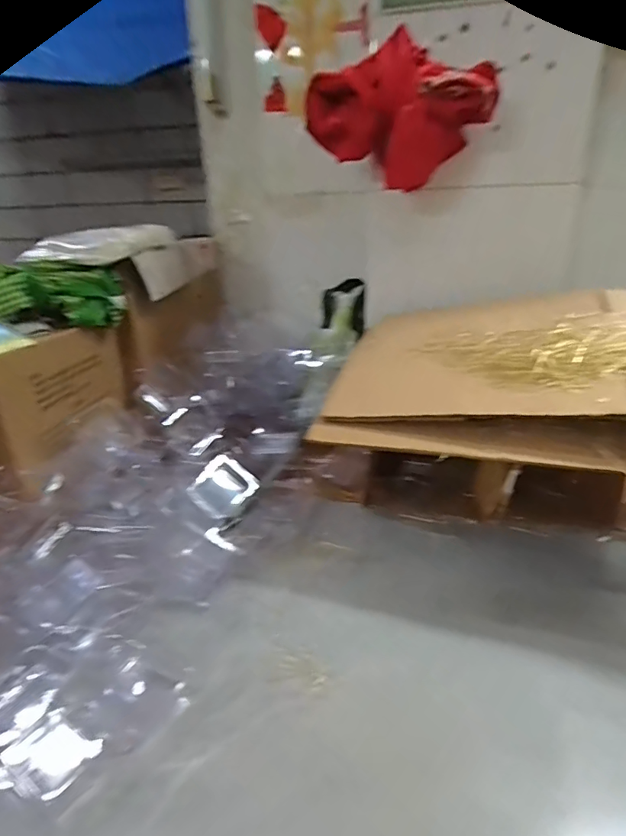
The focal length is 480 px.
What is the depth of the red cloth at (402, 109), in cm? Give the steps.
Endpoints: (496, 68), (383, 182)
Actual span ~ 23.7 cm
Span in the image = sqrt((496 - 383)**2 + (182 - 68)**2) = 161 px
Distance from the camera = focal length * actual span / span in the image = 480 * 23.7 / 161 = 70.7 cm
